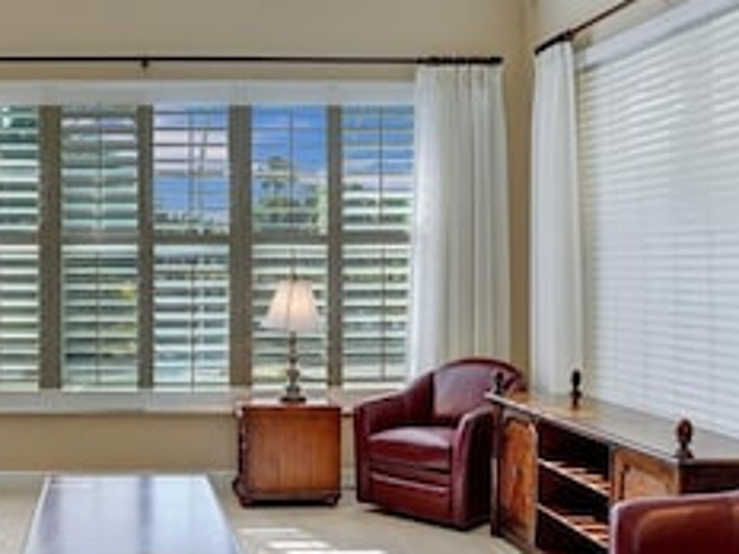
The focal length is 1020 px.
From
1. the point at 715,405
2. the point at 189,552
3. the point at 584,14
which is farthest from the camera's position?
the point at 584,14

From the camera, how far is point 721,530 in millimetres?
3634

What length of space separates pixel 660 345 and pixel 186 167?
2.97 meters

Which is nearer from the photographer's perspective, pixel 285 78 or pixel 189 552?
pixel 189 552

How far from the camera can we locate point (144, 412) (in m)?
6.41

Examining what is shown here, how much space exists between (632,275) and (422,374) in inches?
60.9

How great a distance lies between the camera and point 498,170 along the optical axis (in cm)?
676

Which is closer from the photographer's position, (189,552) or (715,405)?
(189,552)

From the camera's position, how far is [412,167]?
22.4 feet

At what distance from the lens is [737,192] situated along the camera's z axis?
4706mm

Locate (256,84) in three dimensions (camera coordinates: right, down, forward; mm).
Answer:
(-739, -1243, 6517)

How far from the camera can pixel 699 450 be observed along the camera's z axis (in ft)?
14.2

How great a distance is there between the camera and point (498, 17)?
6.93 metres

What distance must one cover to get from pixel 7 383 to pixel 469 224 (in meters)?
3.11

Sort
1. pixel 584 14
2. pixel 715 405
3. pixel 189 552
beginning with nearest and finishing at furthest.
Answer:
pixel 189 552, pixel 715 405, pixel 584 14

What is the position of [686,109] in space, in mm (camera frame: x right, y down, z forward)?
(1388, -772, 5077)

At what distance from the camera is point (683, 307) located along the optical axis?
5128mm

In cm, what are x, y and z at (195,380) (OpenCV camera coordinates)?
(-114, 67, 654)

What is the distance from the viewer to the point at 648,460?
14.2ft

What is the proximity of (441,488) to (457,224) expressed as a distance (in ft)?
5.64

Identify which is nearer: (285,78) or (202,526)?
(202,526)

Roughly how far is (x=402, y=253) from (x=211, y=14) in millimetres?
1992

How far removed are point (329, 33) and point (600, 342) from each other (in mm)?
2519
